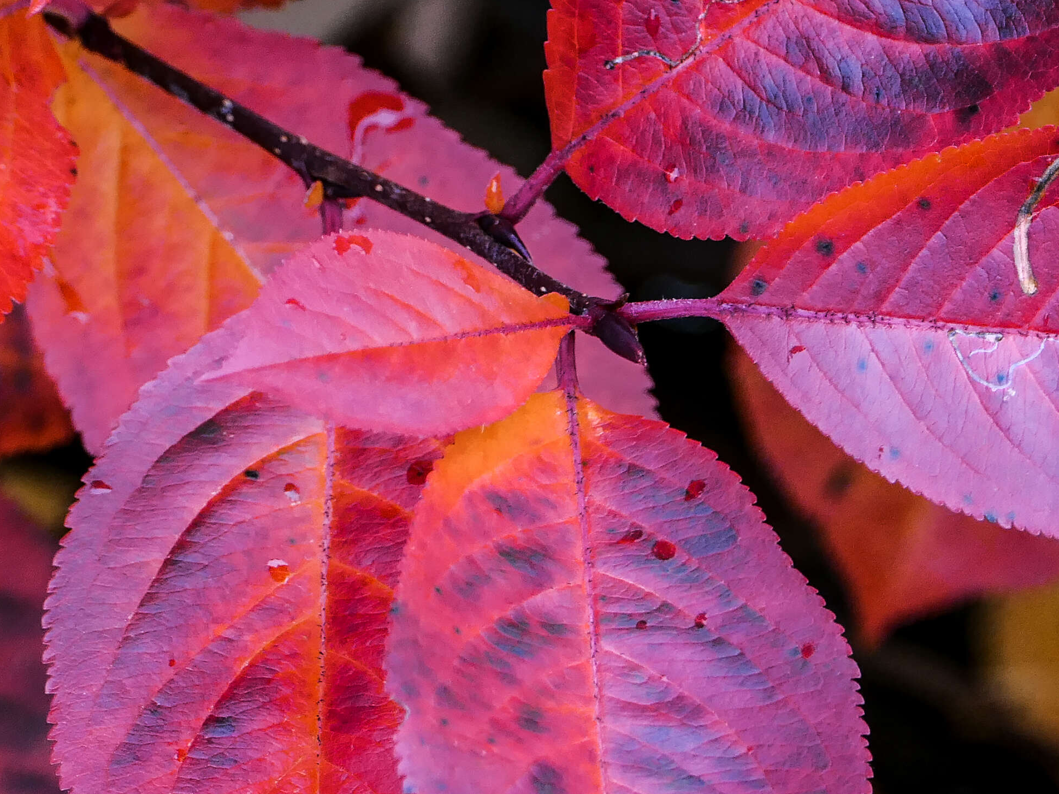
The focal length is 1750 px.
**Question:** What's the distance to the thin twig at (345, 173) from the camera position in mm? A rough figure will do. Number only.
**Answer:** 158

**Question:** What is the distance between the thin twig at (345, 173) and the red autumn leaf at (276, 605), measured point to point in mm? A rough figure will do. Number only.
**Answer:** 39

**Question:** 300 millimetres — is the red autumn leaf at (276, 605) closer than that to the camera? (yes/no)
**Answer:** yes

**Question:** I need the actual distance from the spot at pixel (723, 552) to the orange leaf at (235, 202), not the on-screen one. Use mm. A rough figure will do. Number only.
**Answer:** 60

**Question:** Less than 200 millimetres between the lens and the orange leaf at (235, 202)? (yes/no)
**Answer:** yes

